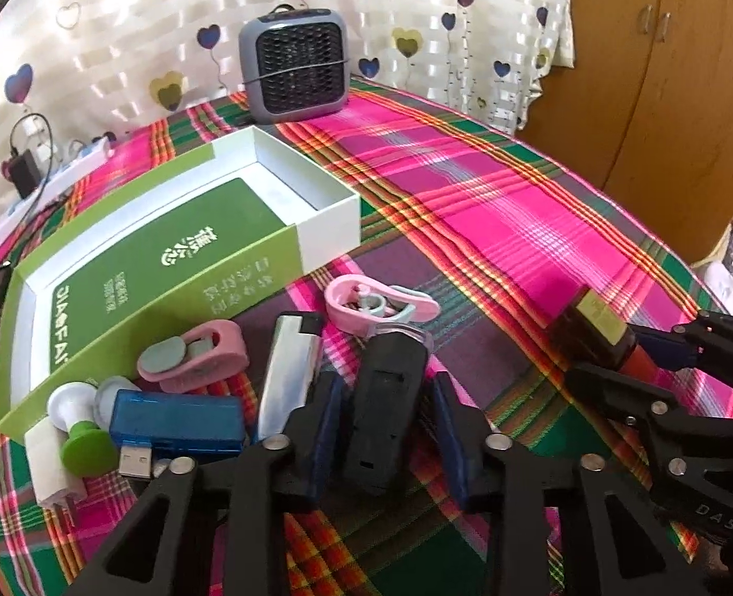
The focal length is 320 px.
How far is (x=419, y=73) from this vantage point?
1.926 feet

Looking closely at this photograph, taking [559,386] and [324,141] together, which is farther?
[324,141]

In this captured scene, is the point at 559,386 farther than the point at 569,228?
No

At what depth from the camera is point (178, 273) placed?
0.17 m

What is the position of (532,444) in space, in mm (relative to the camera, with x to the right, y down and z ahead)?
(67, 60, 108)

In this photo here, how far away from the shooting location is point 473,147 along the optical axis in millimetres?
273

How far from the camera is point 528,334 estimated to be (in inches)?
5.59

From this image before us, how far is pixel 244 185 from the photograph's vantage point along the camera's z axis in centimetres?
22.1

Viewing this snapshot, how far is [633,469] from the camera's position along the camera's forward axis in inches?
3.62

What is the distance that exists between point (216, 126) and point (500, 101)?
0.76 metres

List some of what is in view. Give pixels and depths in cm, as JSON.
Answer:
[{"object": "blue USB adapter", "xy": [178, 421], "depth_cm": 9.2}, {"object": "silver lighter", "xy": [290, 365], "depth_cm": 12.4}, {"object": "plaid-covered counter", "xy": [488, 216], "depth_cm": 20.1}, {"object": "open green-and-white box", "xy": [331, 231], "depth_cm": 15.5}, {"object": "pink clip", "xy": [195, 363], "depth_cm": 11.3}]

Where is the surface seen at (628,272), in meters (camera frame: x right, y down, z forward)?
(0.185, -0.019, 0.171)

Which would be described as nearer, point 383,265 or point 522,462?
point 522,462

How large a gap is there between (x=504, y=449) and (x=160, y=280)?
190 mm

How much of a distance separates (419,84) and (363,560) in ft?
2.61

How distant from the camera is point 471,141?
0.28 metres

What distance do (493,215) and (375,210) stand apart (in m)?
0.08

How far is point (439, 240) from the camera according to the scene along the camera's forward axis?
0.18 metres
